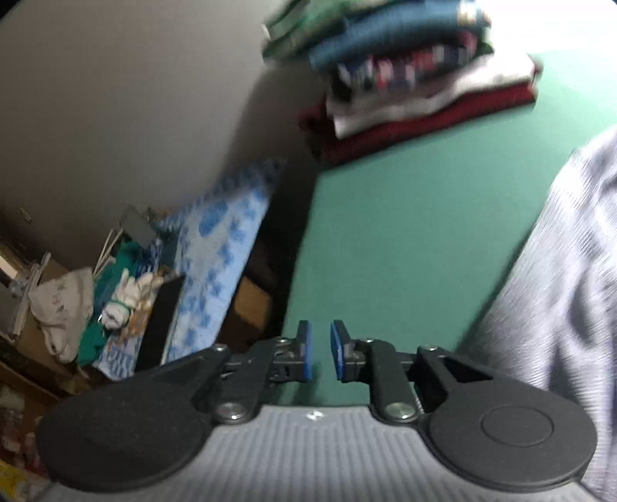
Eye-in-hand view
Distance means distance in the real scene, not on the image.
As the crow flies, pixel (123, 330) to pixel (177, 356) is nine inches.
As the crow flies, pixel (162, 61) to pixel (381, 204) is twenty-one inches.
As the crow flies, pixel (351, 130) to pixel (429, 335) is nine inches.
